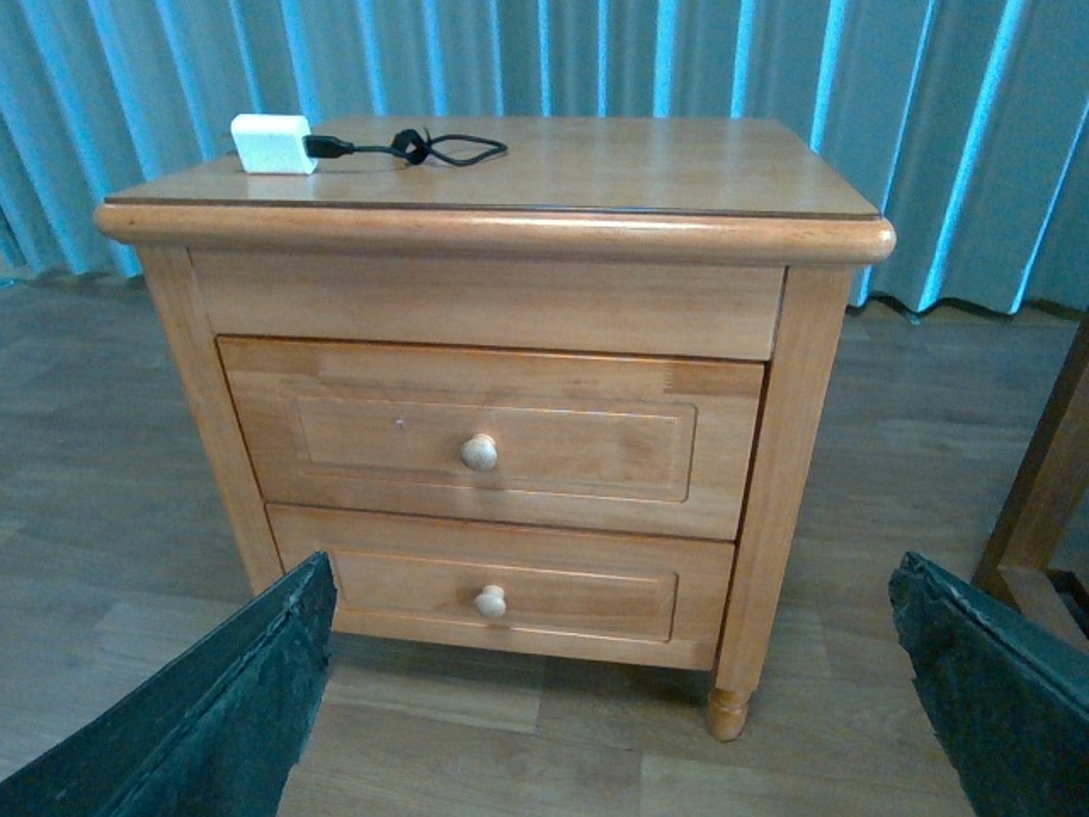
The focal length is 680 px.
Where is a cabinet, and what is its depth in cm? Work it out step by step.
Location: (775, 428)
Endpoints: (140, 258), (813, 450)
Span in the image = √((813 - 140)² + (450 - 258)²) = 700 px
Physical span ≈ 46.5 cm
Distance from the camera = focal length · physical span / span in the image = 680 · 46.5 / 700 = 45.2 cm
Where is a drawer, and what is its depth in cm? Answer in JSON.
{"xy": [376, 434], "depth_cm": 49.7}
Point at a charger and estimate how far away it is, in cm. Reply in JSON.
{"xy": [274, 143], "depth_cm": 46.0}
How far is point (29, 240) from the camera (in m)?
1.767
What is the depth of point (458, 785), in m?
0.606
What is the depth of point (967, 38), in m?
1.205
